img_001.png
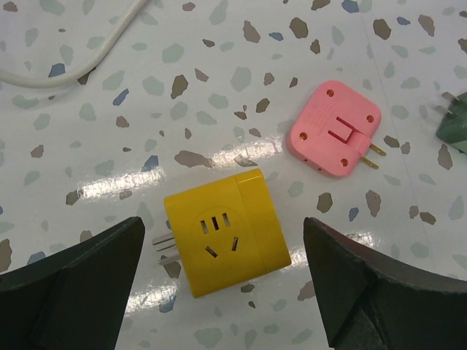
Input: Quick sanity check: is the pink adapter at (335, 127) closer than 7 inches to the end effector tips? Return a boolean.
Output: true
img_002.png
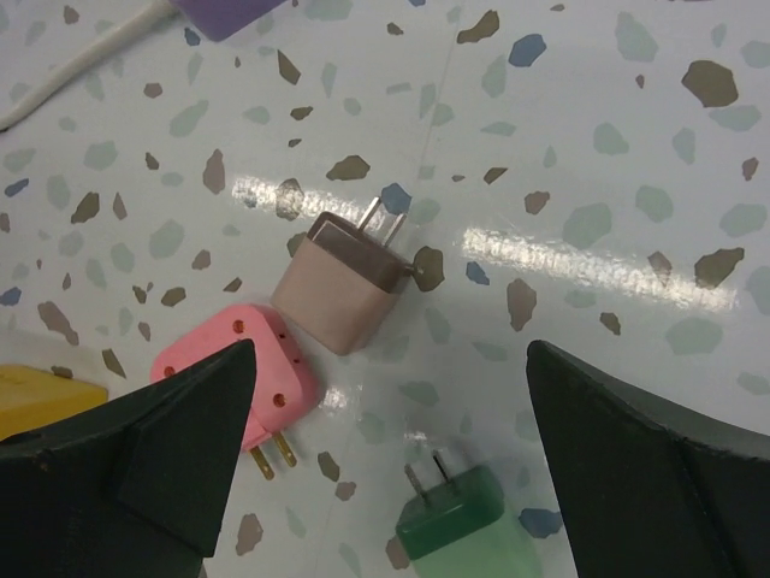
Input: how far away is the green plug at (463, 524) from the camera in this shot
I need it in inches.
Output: 6.7
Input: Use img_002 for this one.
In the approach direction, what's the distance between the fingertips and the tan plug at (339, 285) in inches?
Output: 1.5
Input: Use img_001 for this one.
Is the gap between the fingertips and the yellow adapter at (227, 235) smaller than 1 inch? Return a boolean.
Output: true
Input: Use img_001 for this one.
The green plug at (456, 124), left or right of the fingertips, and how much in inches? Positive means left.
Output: -6.8
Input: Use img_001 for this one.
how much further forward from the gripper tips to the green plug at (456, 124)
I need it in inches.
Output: 3.5
